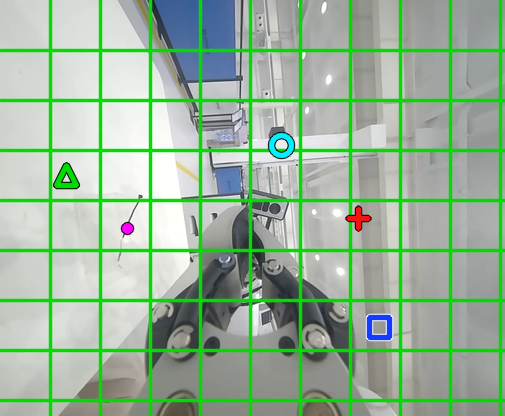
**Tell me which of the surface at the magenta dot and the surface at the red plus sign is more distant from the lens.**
The surface at the red plus sign

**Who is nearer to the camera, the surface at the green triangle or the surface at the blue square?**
The surface at the green triangle

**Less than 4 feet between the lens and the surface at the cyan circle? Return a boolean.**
False

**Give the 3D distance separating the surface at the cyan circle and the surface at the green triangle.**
10.1 feet

